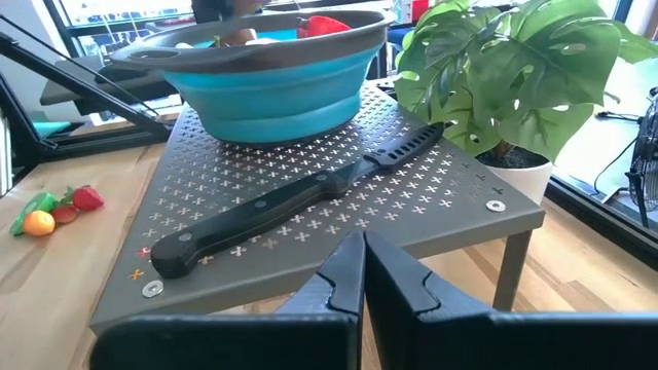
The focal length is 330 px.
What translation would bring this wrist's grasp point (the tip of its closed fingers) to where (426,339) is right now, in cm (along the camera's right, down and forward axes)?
(0.4, 0.7, -5.5)

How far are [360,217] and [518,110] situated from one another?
14.6 cm

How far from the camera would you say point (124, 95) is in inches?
29.87

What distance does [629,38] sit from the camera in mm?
244

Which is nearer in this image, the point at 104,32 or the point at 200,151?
the point at 200,151

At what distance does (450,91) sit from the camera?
0.893 ft

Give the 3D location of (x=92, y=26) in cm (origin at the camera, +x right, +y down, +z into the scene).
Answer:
(-219.3, -142.9, 296.4)

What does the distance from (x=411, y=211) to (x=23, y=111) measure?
0.713m

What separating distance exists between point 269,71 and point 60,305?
0.319 metres

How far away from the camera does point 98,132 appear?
677mm

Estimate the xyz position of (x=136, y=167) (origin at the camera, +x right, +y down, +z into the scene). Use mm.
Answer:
(-341, -31, 566)

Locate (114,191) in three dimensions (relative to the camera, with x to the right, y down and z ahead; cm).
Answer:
(-33.5, 1.0, 50.0)

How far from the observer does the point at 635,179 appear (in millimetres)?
1440

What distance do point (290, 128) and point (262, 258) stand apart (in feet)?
0.367

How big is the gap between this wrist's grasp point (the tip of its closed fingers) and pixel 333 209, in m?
0.079

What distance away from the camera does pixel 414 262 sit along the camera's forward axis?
0.080 m

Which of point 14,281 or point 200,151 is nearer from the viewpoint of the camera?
point 200,151

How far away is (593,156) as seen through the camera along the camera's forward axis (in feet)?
6.906

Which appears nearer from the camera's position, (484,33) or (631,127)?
(484,33)

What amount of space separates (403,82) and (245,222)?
0.222 m

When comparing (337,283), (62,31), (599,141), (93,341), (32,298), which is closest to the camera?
(337,283)

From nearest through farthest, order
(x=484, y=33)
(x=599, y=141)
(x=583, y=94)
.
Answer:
(x=583, y=94) < (x=484, y=33) < (x=599, y=141)

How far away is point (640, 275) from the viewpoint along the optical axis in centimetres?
29.4

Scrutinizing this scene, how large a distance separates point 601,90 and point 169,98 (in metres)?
0.938

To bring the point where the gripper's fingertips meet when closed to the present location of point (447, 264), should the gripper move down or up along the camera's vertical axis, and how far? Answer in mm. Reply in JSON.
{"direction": "down", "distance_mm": 59}

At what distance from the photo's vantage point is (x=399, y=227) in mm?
170

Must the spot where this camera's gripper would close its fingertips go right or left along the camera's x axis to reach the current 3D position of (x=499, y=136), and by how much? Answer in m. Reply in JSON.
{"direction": "right", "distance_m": 0.112}
